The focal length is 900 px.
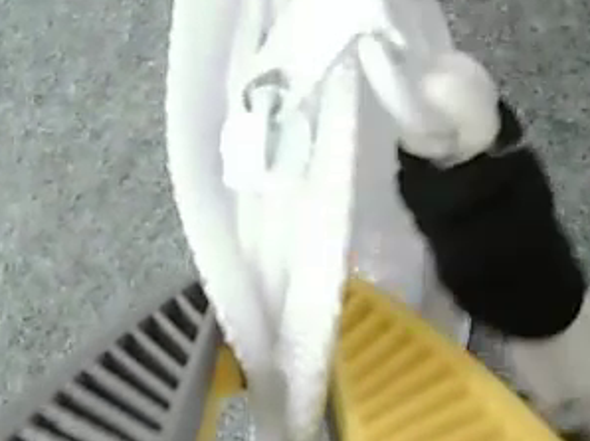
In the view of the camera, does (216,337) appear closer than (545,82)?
Yes

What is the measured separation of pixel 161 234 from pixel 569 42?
0.171 m

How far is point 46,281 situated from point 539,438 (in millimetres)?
305

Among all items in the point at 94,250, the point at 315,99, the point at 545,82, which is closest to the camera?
the point at 315,99

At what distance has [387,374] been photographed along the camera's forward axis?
10.5cm

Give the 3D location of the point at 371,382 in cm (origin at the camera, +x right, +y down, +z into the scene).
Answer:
(0.9, 1.8, 10.5)

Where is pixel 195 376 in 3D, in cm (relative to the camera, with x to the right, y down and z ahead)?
(-1.1, 1.8, 10.6)

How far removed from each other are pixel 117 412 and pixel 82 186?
0.942ft

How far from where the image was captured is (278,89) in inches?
4.45

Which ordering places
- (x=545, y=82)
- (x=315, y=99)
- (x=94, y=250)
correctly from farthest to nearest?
(x=94, y=250), (x=545, y=82), (x=315, y=99)

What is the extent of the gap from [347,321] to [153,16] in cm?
29.7

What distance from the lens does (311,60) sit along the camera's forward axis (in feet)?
0.370

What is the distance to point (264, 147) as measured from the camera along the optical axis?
0.112 m

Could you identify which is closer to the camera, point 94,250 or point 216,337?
point 216,337

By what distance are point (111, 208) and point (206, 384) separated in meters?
0.268

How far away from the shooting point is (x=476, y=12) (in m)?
0.333

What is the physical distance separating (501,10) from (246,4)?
0.226 m

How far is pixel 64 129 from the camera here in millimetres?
386

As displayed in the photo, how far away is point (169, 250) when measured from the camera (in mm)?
354

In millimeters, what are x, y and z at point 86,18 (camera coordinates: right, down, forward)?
(-94, -90, 398)

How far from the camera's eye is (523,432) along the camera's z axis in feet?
0.304

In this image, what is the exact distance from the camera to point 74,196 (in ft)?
1.232
